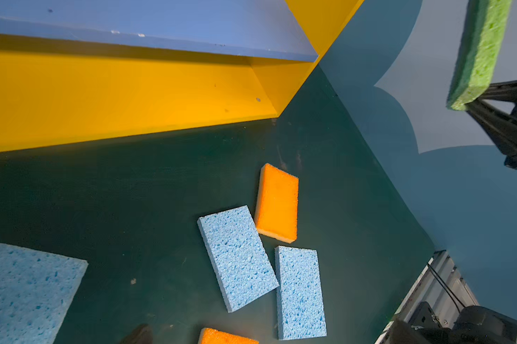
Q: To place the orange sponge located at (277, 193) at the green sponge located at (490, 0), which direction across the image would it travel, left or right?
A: right
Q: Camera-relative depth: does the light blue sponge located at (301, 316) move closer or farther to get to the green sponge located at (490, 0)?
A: closer
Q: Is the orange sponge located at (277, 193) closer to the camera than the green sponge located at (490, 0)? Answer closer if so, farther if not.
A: farther
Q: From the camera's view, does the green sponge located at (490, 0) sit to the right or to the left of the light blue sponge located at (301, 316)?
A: right
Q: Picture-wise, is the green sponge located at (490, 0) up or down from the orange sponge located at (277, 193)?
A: up
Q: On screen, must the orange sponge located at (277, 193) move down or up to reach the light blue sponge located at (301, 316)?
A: down
